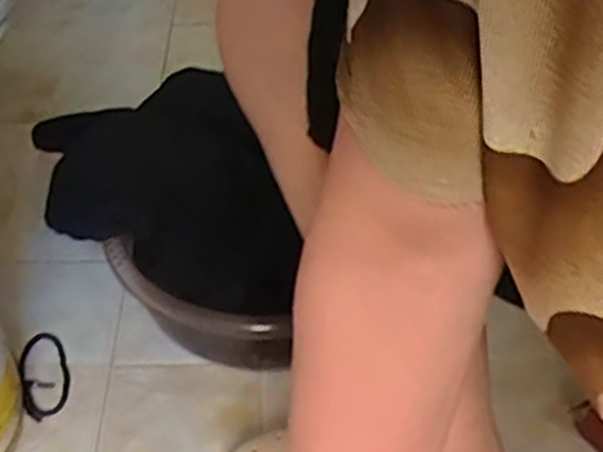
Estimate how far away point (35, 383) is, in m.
0.735
